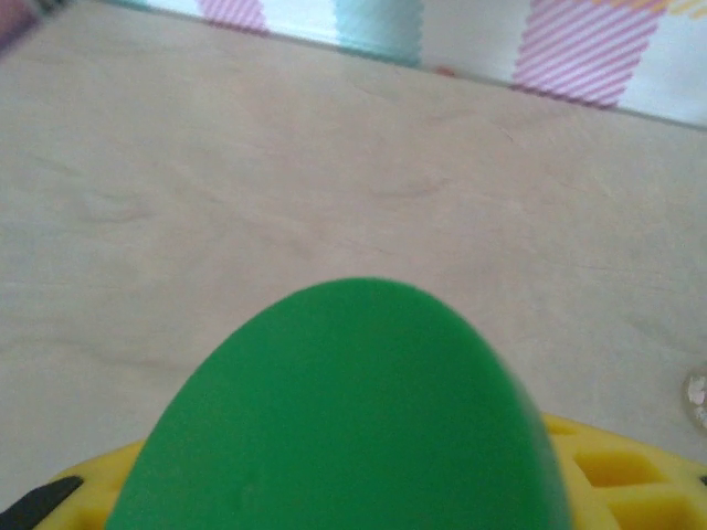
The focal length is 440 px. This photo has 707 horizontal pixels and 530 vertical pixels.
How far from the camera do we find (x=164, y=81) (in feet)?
1.46

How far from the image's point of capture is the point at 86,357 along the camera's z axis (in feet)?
0.99

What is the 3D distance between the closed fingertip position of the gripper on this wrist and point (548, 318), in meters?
0.23

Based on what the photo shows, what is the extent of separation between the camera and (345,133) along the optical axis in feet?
1.25

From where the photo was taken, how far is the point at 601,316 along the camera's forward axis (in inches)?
10.85

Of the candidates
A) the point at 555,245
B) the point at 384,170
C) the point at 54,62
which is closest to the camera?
the point at 555,245

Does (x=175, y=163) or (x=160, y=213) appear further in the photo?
(x=175, y=163)

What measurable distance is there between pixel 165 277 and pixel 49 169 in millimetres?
185

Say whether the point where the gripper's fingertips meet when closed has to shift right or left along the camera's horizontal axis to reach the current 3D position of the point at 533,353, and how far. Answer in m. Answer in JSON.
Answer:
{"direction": "right", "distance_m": 0.113}

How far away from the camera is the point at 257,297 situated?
30.9 centimetres

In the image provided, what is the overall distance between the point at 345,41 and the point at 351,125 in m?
0.11

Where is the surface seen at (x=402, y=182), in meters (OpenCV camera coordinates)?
(0.043, -0.067, 0.345)

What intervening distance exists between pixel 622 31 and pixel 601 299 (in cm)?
19.9

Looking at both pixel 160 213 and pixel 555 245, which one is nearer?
pixel 555 245

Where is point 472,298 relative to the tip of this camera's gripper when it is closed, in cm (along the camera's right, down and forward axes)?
(8.2, -1.3, 19.9)

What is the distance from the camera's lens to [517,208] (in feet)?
1.06

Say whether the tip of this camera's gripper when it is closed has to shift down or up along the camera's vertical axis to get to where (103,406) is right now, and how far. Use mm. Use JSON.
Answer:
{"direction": "down", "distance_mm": 57}

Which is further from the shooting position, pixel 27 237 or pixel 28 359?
pixel 27 237

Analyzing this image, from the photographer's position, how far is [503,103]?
0.38 metres

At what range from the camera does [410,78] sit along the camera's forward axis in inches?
15.90

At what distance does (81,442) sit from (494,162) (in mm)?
353

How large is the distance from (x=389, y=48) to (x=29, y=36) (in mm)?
438

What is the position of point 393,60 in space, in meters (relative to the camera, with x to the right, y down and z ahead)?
(0.045, -0.203, 0.425)

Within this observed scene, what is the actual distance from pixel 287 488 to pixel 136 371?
280 mm

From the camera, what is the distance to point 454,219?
1.061 feet

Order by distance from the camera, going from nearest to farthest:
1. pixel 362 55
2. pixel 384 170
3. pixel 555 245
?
pixel 555 245 < pixel 384 170 < pixel 362 55

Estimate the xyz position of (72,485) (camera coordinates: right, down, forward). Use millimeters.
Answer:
(-39, 31, 61)
